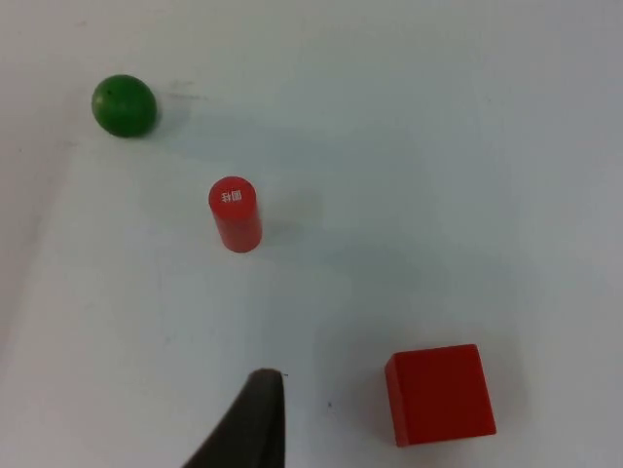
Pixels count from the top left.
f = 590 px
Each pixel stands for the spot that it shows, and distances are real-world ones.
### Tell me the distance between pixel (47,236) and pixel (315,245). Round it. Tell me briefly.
19cm

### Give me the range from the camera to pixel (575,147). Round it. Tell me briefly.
About 44cm.

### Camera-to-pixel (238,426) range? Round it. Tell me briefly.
Somewhere near 9cm.

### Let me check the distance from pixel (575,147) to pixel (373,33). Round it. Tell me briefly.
Approximately 18cm.

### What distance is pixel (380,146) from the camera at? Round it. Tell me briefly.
The camera is 44cm from pixel (380,146).

